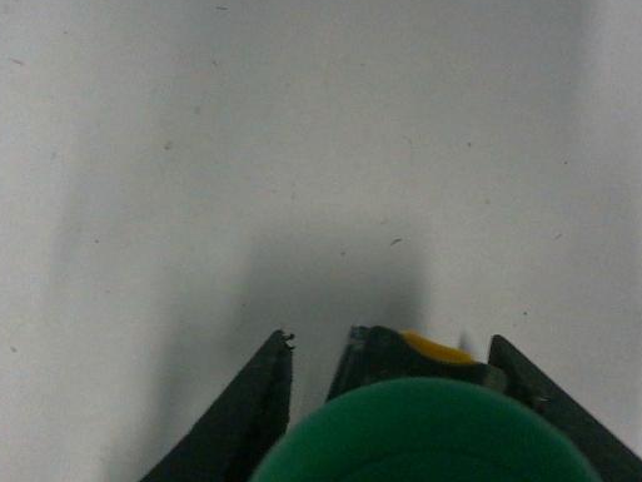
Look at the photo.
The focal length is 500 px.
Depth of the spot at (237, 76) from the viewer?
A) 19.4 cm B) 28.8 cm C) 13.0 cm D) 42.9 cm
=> C
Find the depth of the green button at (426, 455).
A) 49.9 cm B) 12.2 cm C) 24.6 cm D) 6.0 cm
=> D
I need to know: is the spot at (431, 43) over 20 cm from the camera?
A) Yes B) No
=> B
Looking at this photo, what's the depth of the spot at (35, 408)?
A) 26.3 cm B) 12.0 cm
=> B
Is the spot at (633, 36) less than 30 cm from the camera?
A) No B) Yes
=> B
